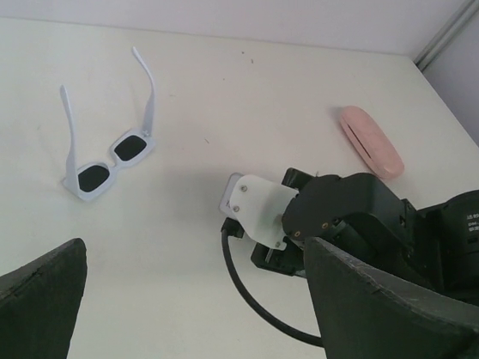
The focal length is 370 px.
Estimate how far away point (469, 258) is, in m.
0.22
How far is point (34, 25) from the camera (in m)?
0.63
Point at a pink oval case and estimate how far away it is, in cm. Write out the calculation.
Pixel: (372, 145)
Endpoints: (345, 107), (395, 177)
Size in pixels = √((395 − 345)² + (177 − 107)²) = 86 px
Physical size ≈ 15.6 cm
Depth = focal length × physical size ÷ size in pixels = 370 × 15.6 ÷ 86 = 67.1 cm
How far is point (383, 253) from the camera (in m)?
0.25
